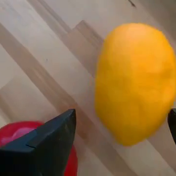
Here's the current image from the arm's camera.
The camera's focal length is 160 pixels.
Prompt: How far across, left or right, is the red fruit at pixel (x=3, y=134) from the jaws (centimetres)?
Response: 8.1cm to the left to line up with the red fruit at pixel (x=3, y=134).

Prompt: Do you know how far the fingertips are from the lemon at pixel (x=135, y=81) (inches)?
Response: I estimate 1.0in.

